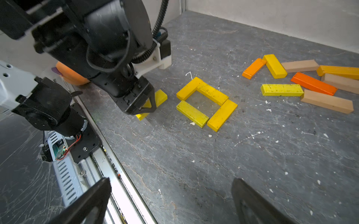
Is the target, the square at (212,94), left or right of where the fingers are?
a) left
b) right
b
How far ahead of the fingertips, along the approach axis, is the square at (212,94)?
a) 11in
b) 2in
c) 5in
a
